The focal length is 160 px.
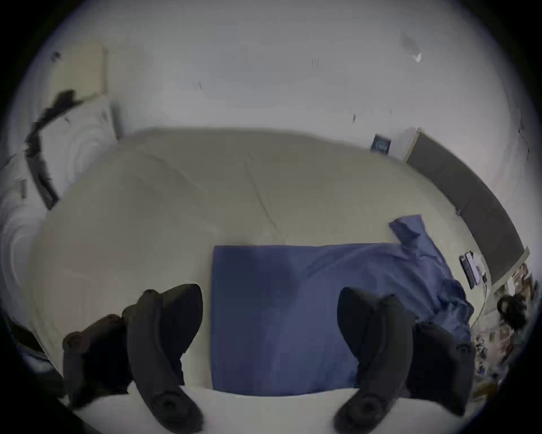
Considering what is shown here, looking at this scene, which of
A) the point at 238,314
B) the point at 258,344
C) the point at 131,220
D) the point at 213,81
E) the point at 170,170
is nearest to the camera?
the point at 258,344

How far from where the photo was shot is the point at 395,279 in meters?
0.242

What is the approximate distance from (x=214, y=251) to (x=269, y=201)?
16.6cm

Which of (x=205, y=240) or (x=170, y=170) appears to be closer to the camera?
(x=205, y=240)

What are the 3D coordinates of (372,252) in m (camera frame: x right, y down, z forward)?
(0.206, 0.071, 0.282)

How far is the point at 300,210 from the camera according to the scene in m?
0.345

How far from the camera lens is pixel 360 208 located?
39.1cm

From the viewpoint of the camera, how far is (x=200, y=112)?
2.464 ft

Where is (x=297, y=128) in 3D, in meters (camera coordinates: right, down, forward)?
(0.160, -0.540, 0.873)

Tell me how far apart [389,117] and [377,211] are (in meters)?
0.951

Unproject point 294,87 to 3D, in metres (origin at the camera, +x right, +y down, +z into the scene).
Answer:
(0.131, -0.723, 0.696)

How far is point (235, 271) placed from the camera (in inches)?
8.94

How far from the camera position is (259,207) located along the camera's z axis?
333 millimetres

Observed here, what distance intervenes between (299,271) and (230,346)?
0.488 feet

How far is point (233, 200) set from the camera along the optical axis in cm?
33.8

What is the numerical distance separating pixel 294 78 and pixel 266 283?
0.973 meters

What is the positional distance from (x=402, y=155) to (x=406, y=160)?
68 millimetres

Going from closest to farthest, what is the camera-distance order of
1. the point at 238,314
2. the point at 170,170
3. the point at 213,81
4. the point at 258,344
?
1. the point at 258,344
2. the point at 238,314
3. the point at 170,170
4. the point at 213,81

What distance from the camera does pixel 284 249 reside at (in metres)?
0.266

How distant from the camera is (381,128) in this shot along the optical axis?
2.786 ft

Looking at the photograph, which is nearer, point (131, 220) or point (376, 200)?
point (131, 220)

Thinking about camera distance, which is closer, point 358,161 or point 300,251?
point 300,251

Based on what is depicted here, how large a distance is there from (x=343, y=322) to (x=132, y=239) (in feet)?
1.123
